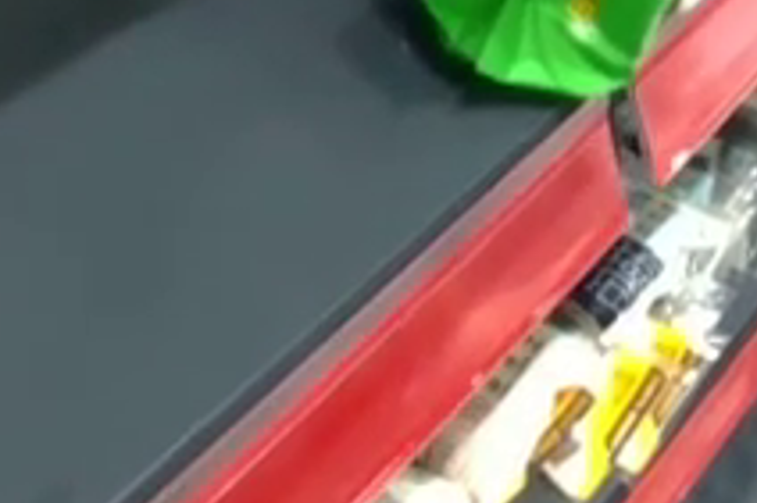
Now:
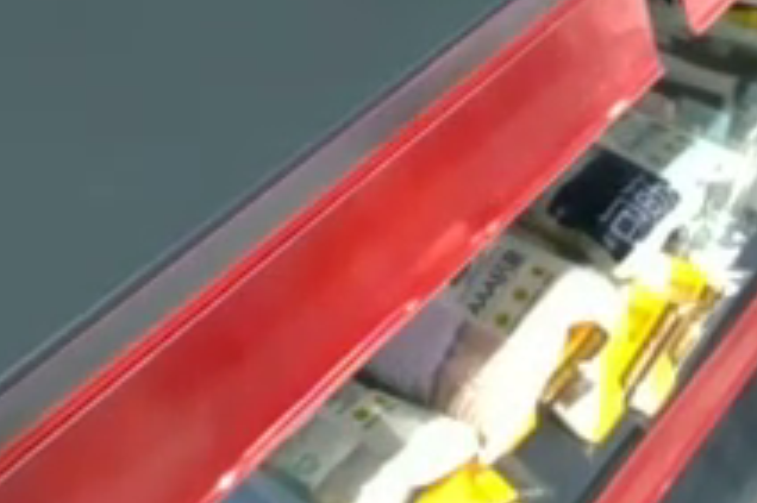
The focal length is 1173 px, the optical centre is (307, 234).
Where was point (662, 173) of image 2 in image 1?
[646, 241]
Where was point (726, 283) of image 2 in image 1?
[707, 348]
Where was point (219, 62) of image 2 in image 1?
[235, 240]
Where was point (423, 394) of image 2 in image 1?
[420, 454]
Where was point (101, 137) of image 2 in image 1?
[133, 317]
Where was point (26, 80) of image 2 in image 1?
[66, 256]
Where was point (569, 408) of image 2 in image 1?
[557, 467]
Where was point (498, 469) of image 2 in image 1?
out of view
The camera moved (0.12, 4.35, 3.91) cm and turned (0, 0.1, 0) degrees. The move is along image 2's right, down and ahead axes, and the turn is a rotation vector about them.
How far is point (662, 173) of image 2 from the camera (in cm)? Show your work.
Match in image 1: (646, 241)
Lens distortion: small
Without the rotation = (646, 241) rotated by (0, -0.1, 0) degrees = (644, 241)
Disparity in y = 241 − 173 = 68 px
Pixels from centre = 241 − 234 = 7 px
Depth = (focal length × move down − pixels from centre × move ahead) ÷ disparity = (1173 × 4.35 − 7 × 3.91) ÷ 68 = (5102.55 − 27.37) ÷ 68 = 5075.18 ÷ 68 = 74.6 cm
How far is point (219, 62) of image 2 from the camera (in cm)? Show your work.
Match in image 1: (235, 240)
Lens distortion: small
Without the rotation = (235, 240) rotated by (0, -0.1, 0) degrees = (233, 240)
Disparity in y = 240 − 62 = 178 px
Pixels from centre = 240 − 234 = 6 px
Depth = (focal length × move down − pixels from centre × move ahead) ÷ disparity = (1173 × 4.35 − 6 × 3.91) ÷ 178 = (5102.55 − 23.46) ÷ 178 = 5079.09 ÷ 178 = 28.5 cm
